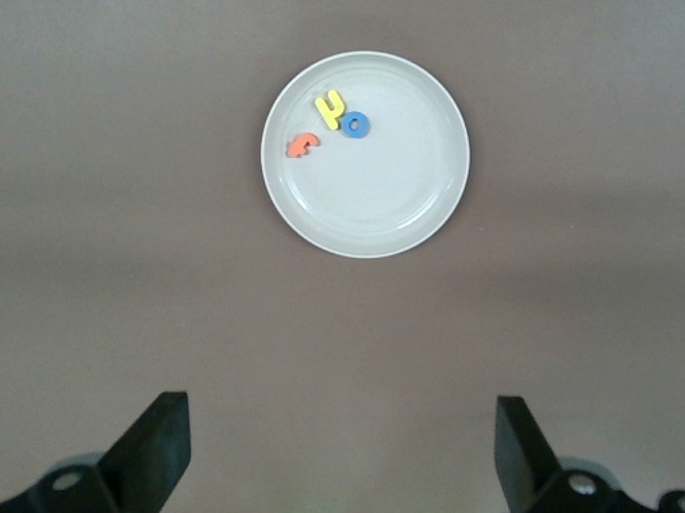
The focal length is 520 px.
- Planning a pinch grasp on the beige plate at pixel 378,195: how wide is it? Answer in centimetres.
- 19.8 centimetres.
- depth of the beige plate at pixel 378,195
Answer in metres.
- 0.525 metres.
